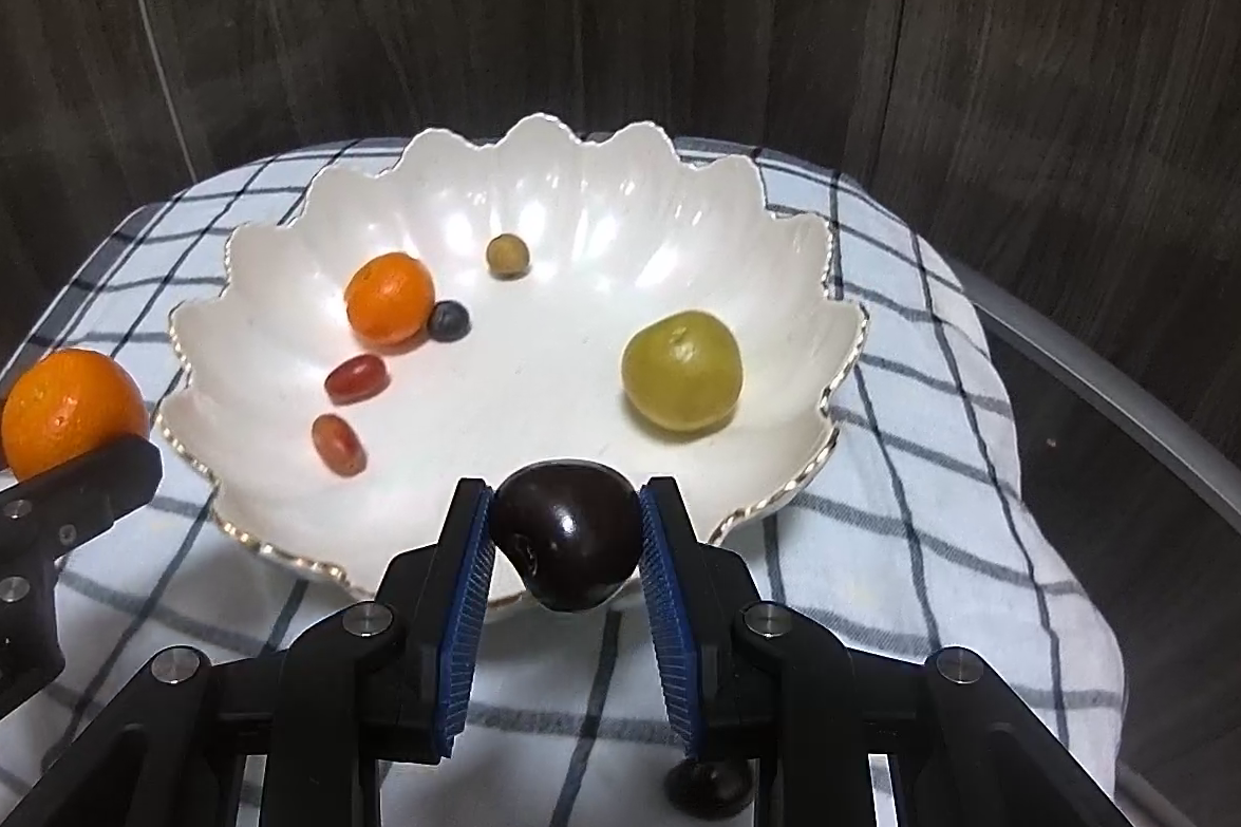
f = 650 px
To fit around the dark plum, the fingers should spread twenty-five millimetres.
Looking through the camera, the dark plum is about one hundred five millimetres away.
